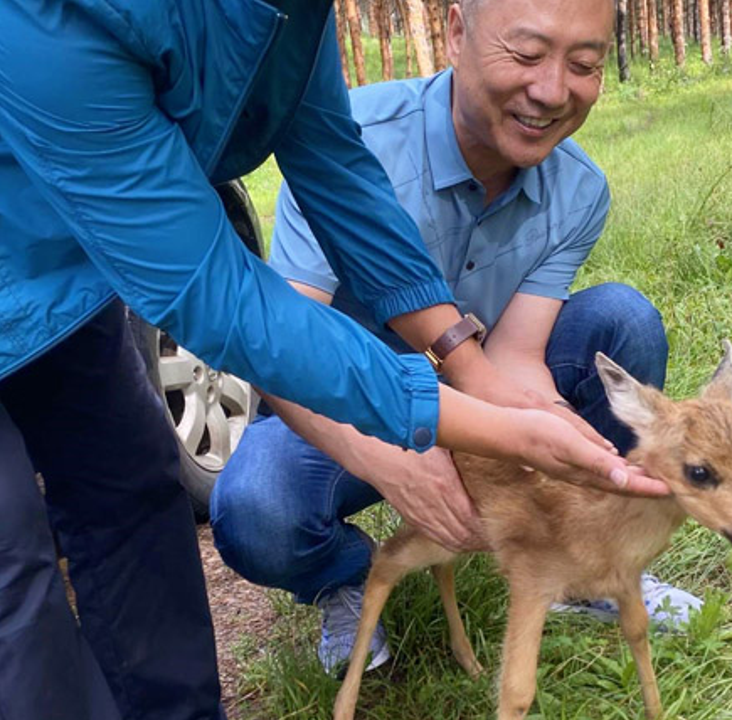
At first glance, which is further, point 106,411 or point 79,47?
point 106,411

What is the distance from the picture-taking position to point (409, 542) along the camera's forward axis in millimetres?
3030

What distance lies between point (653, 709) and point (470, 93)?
164 centimetres

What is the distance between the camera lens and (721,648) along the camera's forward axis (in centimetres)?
300

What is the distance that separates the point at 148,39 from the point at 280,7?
39 centimetres

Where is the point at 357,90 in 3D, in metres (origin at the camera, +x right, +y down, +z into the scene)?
(-0.03, -0.87, 3.73)

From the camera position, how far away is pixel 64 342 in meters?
2.52

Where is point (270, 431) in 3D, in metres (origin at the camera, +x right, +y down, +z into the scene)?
(-0.26, 0.20, 3.22)

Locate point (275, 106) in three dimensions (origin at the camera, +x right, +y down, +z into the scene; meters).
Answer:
(-0.18, -0.49, 2.25)

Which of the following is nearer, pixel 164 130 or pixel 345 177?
pixel 164 130

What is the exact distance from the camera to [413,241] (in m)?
2.68

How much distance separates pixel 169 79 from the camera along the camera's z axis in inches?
75.6

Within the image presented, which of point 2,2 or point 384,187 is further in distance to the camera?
point 384,187

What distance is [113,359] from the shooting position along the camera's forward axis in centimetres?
263

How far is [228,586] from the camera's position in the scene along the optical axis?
4.12 m

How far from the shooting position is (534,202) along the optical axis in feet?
11.0

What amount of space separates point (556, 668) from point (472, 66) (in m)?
1.61

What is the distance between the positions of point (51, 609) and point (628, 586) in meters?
1.29

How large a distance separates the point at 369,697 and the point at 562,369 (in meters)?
1.10

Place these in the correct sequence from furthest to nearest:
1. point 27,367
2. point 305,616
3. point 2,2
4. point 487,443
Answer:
1. point 305,616
2. point 27,367
3. point 487,443
4. point 2,2

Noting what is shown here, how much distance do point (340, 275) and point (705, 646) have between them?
1.32 meters

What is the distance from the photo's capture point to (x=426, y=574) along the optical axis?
3.51m

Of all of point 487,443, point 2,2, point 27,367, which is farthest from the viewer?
point 27,367
